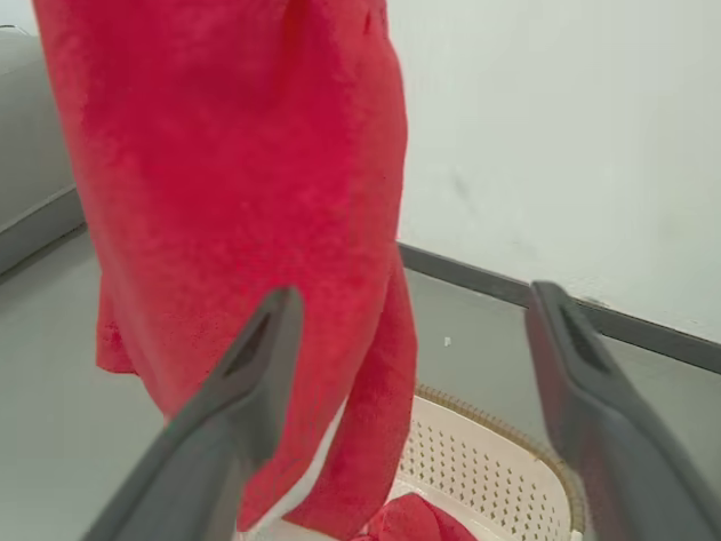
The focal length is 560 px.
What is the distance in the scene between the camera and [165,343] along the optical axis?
15.0 cm

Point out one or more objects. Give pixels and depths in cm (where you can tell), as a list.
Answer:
- cream perforated basket (530, 479)
- hanging clothing (222, 102): 13.5 cm

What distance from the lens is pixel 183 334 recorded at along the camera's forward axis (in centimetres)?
14.9

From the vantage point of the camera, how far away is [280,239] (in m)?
0.145

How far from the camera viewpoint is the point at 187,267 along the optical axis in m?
0.145

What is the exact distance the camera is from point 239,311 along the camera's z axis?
14.6cm

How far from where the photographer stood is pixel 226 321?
0.147 meters

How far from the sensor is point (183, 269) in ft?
0.476
